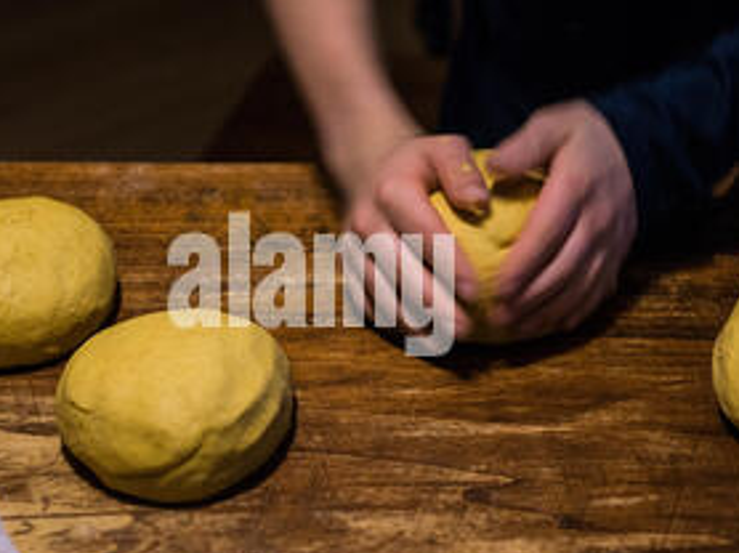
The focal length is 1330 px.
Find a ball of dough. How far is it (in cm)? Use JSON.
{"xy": [176, 405], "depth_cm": 71.3}
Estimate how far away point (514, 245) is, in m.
0.777
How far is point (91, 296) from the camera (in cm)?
80.4
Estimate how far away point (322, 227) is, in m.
0.893
